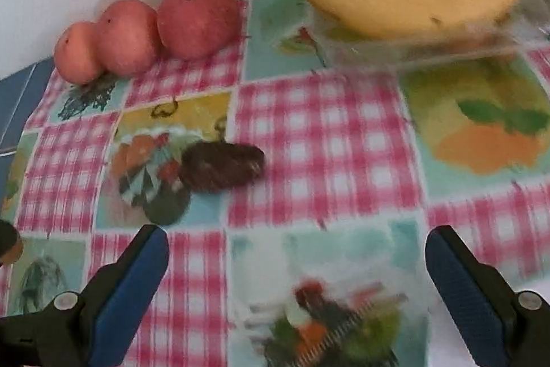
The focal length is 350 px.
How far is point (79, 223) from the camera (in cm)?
24.7
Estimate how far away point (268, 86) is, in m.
0.28
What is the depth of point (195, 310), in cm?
19.5
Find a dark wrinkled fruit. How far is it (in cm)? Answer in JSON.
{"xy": [212, 165], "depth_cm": 21.1}
